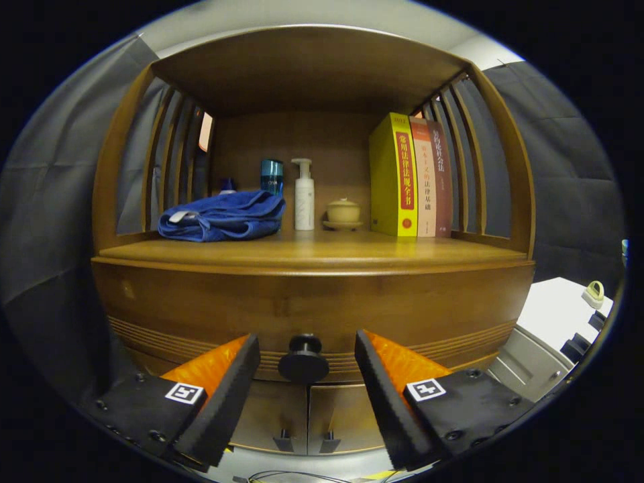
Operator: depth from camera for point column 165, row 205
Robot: Depth: 34.0 cm.
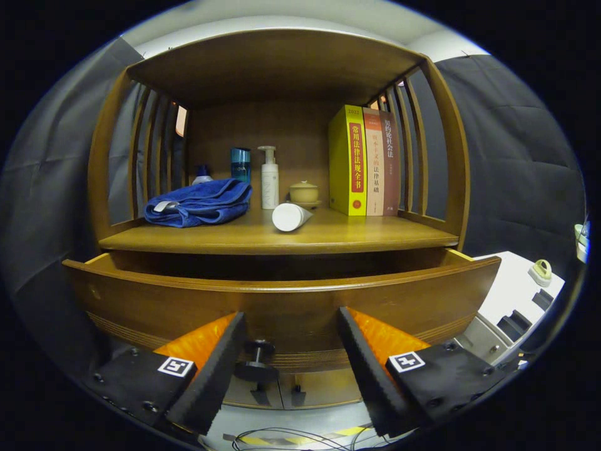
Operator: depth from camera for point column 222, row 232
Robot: Depth: 29.5 cm.
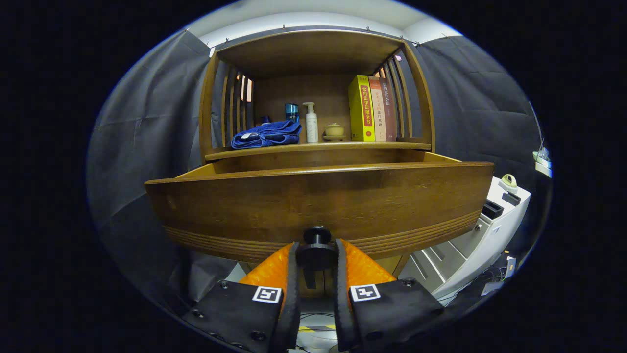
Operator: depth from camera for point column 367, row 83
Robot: Depth: 44.4 cm.
